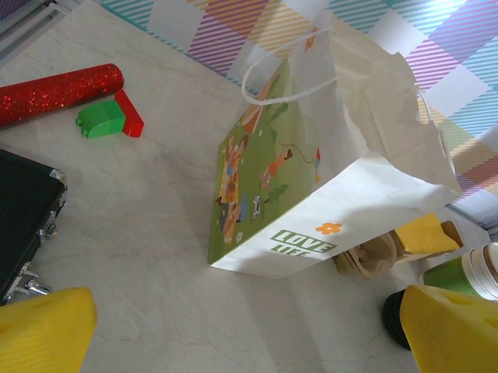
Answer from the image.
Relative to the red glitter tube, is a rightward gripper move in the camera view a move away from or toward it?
away from
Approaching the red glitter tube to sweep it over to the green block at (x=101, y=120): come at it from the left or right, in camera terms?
left
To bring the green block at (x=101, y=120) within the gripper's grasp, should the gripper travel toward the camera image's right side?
no
